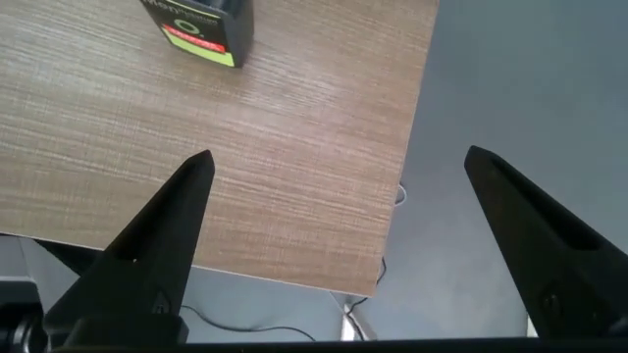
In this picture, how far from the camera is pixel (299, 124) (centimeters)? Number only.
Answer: 29.1
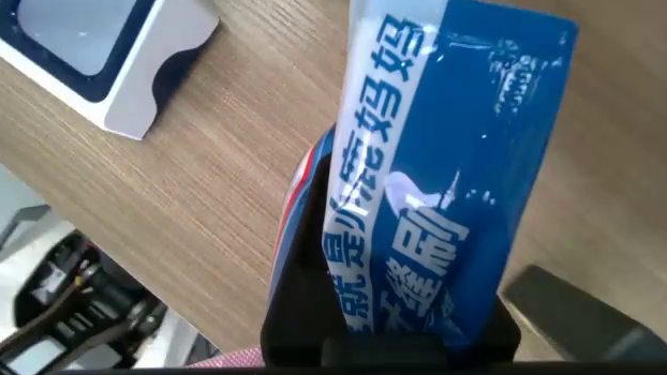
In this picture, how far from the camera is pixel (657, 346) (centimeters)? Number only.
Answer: 15.8
